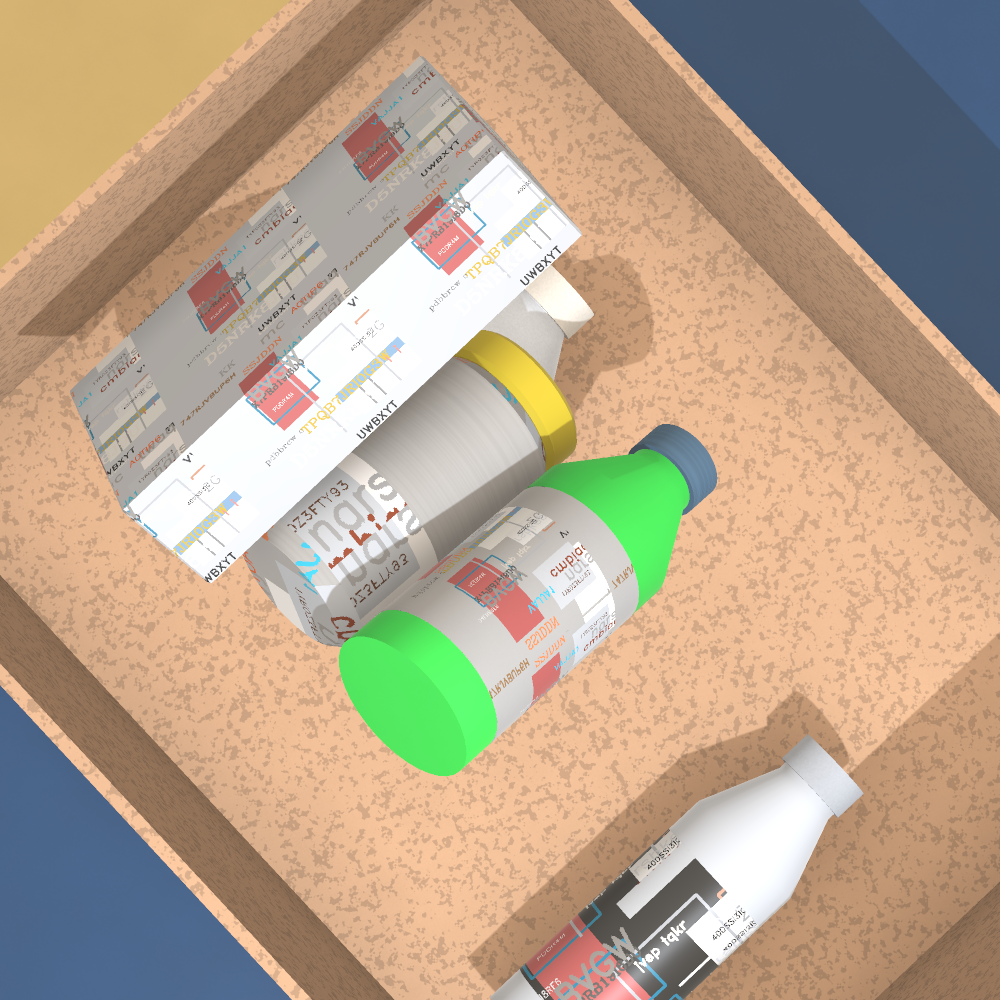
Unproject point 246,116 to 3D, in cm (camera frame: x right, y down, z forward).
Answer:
(-8.9, -13.4, 104.8)

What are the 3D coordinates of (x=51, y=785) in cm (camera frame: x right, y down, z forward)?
(-17.0, 10.8, 113.5)

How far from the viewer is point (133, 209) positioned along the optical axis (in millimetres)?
1030

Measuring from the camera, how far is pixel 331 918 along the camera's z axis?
3.708ft

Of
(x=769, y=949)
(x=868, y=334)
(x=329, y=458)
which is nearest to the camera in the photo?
(x=329, y=458)

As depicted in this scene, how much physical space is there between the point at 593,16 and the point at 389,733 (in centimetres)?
25.3

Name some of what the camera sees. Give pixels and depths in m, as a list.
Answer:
- bottle [523,600]: 0.975 m

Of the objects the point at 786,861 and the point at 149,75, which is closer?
the point at 786,861

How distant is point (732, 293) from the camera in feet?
3.73

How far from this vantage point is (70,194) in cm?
185.7

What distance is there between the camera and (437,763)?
0.98m

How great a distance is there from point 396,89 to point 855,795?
12.14 inches

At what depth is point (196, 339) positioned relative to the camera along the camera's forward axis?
3.302 feet

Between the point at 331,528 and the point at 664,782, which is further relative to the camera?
the point at 664,782

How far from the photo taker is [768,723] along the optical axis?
1.13 metres

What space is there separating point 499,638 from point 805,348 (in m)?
0.23

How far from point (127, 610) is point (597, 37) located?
282 millimetres

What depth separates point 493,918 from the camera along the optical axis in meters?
1.13
